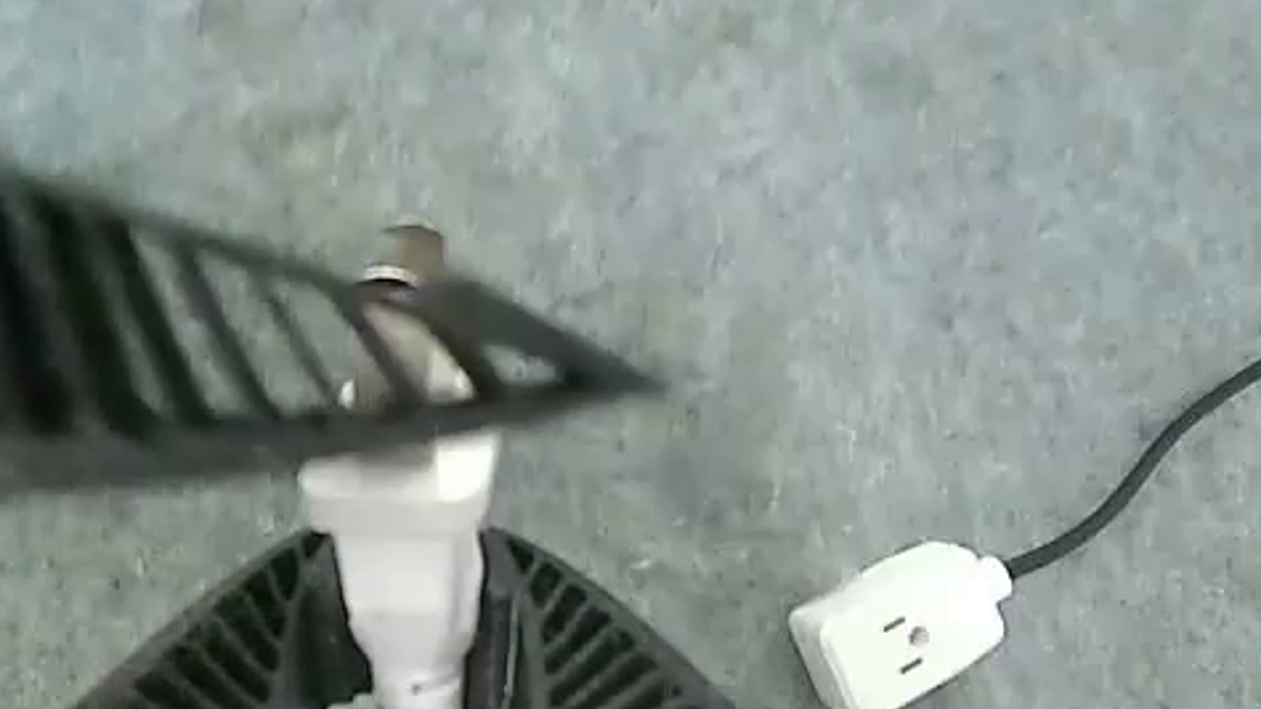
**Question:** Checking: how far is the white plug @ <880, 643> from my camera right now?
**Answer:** 12.1 in

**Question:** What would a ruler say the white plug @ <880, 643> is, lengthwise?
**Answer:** 2.4 in

